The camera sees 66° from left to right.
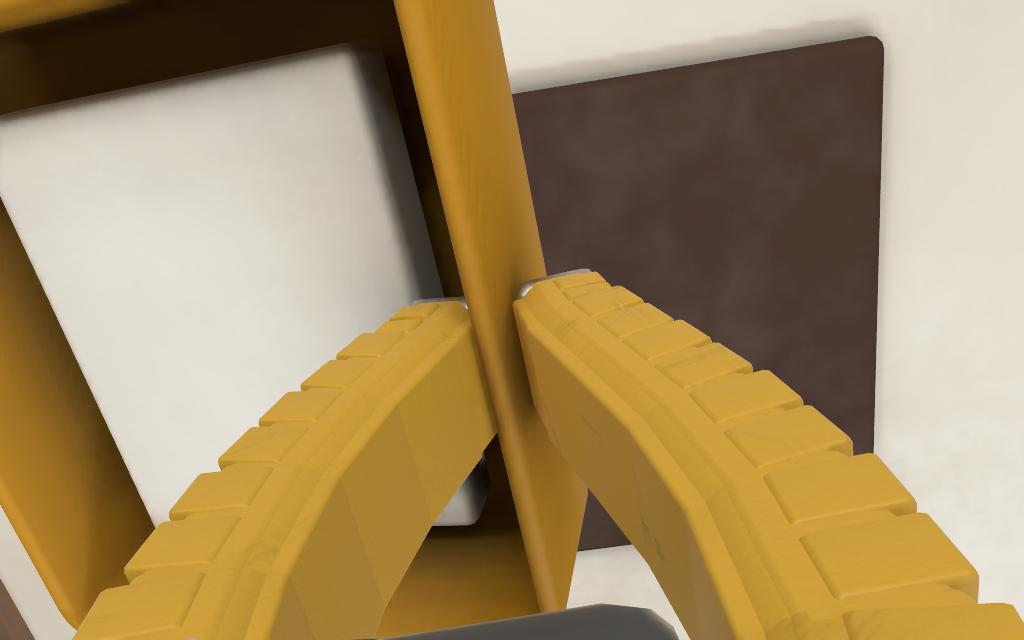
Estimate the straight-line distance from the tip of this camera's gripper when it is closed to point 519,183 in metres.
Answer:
0.04

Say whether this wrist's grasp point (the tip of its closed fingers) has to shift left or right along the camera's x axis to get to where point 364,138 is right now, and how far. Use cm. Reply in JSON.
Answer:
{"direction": "left", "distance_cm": 2.9}

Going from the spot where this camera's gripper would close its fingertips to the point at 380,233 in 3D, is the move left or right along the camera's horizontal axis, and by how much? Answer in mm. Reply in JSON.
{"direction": "left", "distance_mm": 27}

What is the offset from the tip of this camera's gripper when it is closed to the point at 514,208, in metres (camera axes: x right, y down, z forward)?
(0.001, -0.030, 0.001)

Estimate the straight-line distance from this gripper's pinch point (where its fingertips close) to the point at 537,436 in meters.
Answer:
0.02

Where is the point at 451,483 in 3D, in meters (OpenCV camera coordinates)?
(-0.011, 0.030, 0.145)

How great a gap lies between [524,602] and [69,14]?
0.17 metres

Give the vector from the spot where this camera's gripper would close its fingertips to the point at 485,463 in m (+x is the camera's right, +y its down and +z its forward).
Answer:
(-0.006, 0.031, 0.035)

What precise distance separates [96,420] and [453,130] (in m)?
0.15

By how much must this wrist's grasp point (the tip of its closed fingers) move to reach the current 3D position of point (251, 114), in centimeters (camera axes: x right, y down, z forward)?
(-5.2, -4.8, -0.9)

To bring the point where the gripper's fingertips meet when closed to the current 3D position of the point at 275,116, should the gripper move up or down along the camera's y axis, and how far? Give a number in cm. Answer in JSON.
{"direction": "up", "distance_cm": 4.7}

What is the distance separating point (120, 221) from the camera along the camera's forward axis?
0.18 metres

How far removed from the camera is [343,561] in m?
0.11

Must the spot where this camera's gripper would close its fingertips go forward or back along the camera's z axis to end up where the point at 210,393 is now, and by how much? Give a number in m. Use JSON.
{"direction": "forward", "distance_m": 0.024}

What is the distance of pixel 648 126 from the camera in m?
0.50

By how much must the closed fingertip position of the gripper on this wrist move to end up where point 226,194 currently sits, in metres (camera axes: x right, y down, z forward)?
(-0.061, -0.033, 0.000)

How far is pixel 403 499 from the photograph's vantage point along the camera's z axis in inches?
5.10

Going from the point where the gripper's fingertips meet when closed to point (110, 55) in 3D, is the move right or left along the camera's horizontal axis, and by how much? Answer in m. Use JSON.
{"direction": "left", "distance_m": 0.098}

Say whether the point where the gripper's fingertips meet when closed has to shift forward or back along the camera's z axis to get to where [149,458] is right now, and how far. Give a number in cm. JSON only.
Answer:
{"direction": "forward", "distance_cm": 3.8}

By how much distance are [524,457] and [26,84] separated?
0.16m
